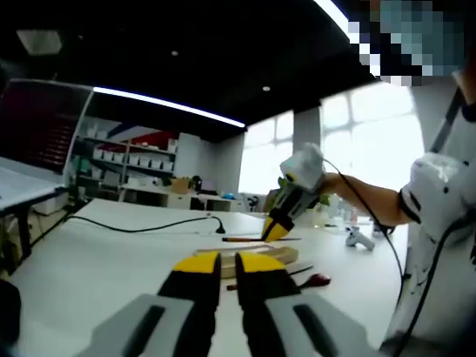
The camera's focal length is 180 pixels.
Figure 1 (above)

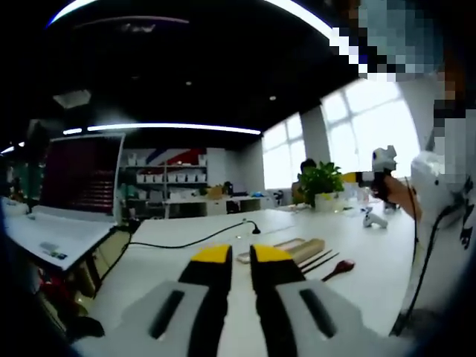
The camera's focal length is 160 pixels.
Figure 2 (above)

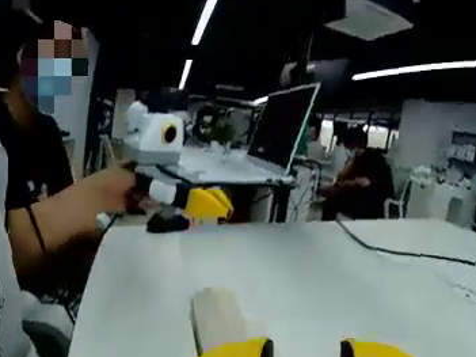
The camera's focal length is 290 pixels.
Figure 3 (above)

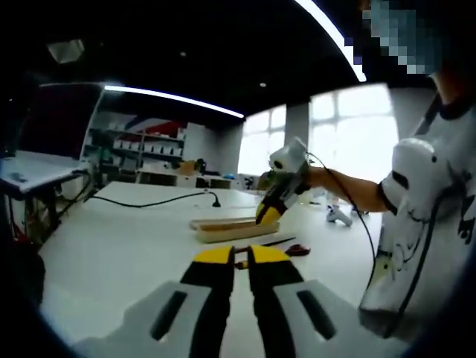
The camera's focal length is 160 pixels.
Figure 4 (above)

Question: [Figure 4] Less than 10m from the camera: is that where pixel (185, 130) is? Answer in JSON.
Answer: {"answer": true}

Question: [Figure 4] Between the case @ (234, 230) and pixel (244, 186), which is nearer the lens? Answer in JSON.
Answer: {"answer": "case @ (234, 230)"}

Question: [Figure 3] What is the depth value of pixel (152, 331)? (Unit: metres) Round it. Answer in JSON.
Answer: {"answer_m": 0.3}

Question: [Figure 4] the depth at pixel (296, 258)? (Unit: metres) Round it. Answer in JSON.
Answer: {"answer_m": 0.3}

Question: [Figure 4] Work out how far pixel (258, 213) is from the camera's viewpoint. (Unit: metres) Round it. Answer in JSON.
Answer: {"answer_m": 0.3}

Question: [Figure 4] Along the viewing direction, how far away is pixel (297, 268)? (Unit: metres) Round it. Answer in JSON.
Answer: {"answer_m": 0.2}

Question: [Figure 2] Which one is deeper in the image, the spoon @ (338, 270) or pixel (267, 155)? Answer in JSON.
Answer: {"answer": "pixel (267, 155)"}

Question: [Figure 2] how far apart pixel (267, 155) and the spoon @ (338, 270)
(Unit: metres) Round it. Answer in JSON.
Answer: {"answer_m": 4.3}

